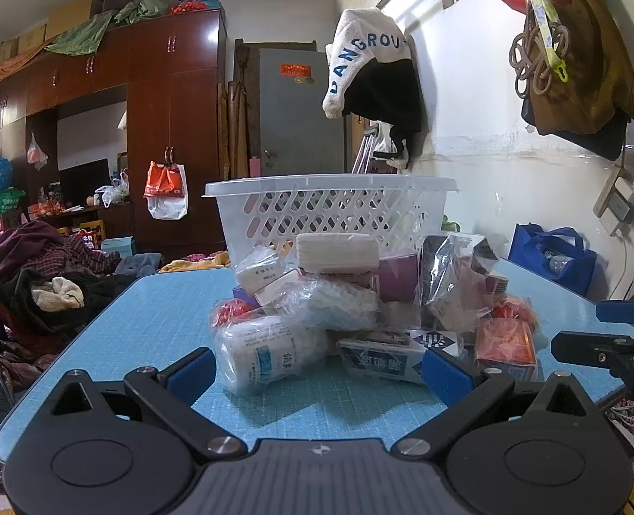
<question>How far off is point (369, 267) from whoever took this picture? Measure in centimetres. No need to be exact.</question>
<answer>20 centimetres, roughly.</answer>
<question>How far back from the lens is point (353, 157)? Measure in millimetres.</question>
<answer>2760 millimetres or so.</answer>
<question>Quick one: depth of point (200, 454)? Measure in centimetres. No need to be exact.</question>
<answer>6 centimetres or so.</answer>
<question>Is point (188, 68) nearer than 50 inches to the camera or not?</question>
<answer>Nope.</answer>
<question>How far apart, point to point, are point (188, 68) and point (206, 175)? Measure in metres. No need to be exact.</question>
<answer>Close to 0.92 metres.</answer>
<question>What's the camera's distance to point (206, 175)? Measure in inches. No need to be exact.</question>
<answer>91 inches.</answer>
